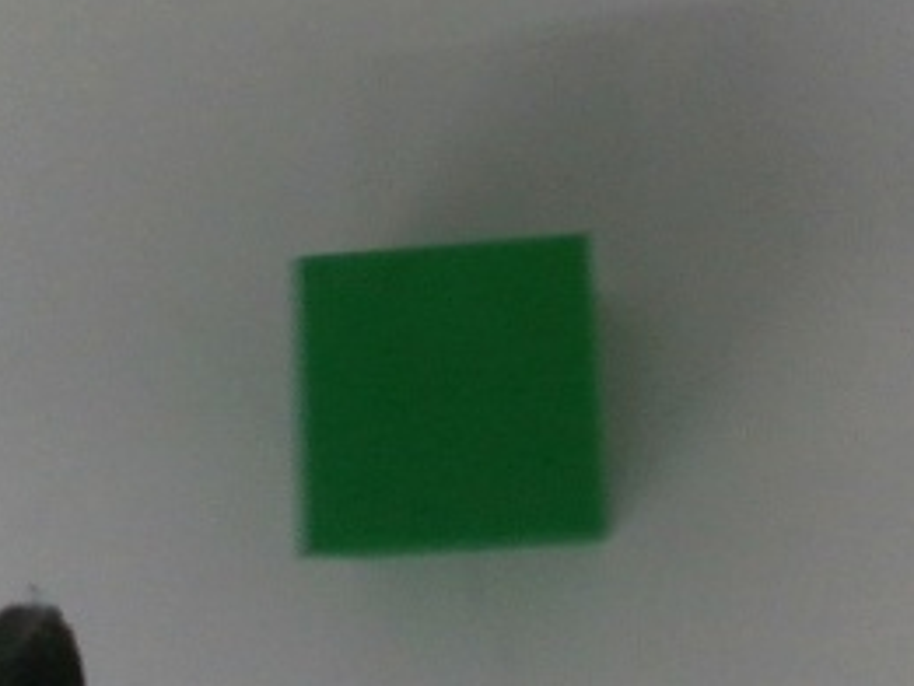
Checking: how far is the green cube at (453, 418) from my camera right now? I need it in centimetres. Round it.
It's roughly 26 centimetres from the lens.

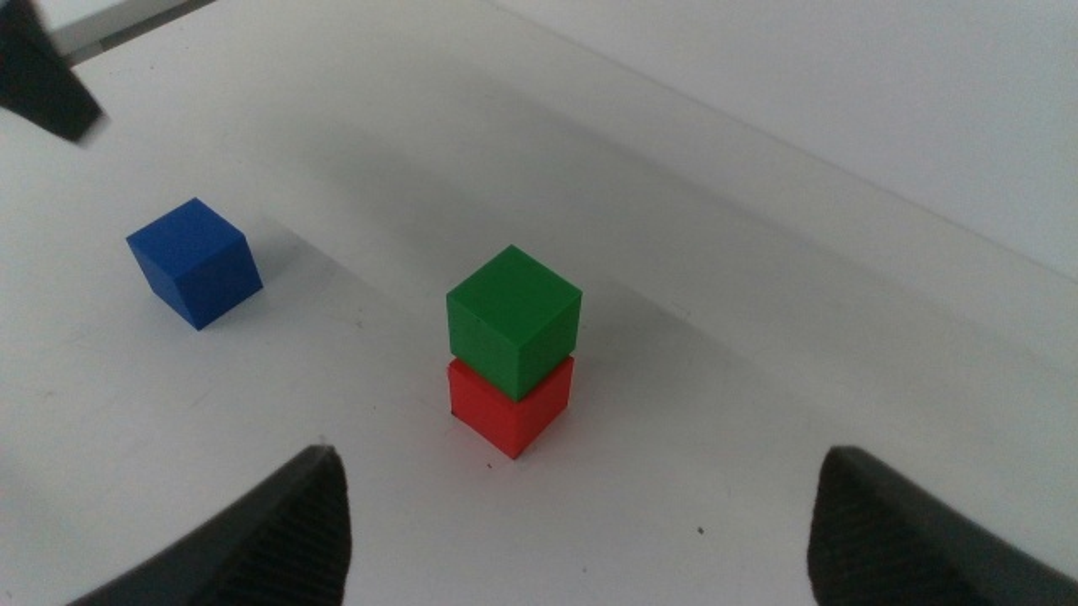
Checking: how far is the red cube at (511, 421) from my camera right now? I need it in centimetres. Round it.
It's roughly 41 centimetres from the lens.

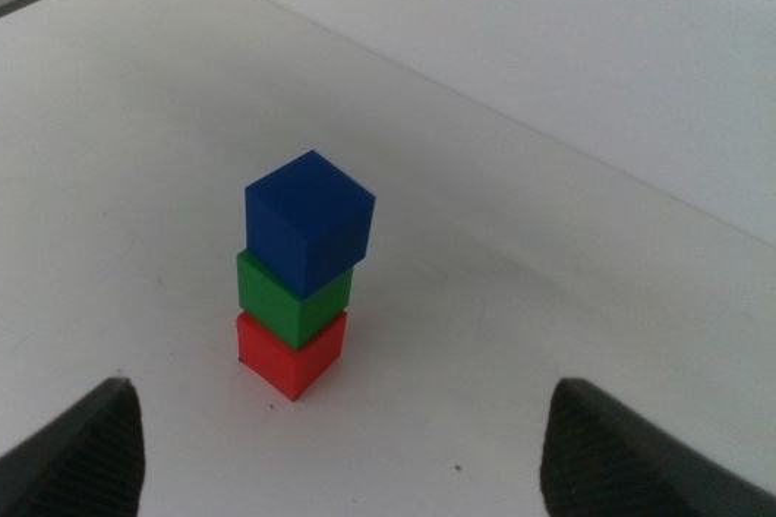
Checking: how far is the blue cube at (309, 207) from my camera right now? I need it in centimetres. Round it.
It's roughly 33 centimetres from the lens.

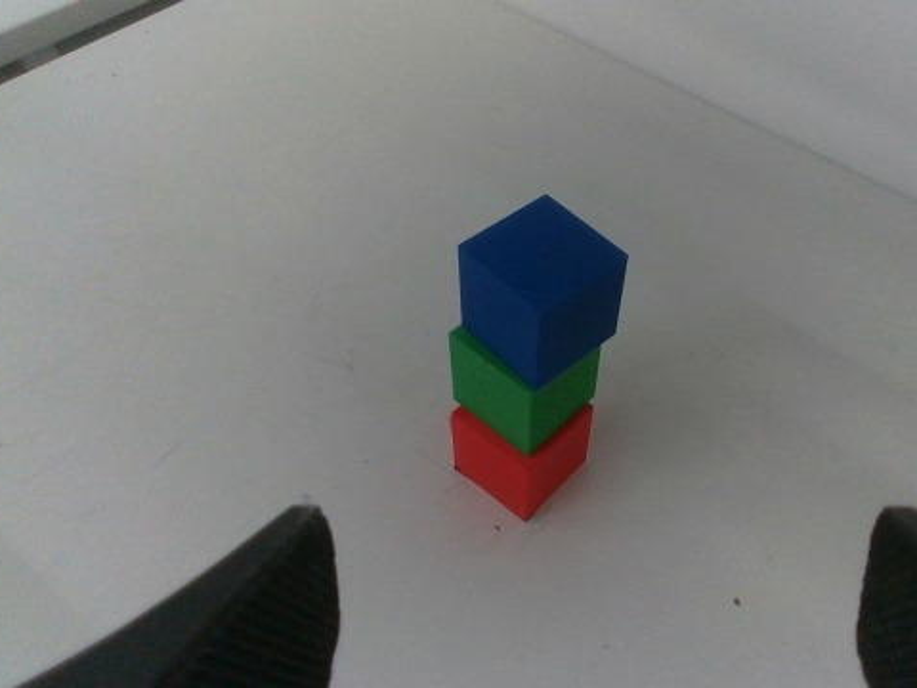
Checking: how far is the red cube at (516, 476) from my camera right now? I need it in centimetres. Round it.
It's roughly 41 centimetres from the lens.

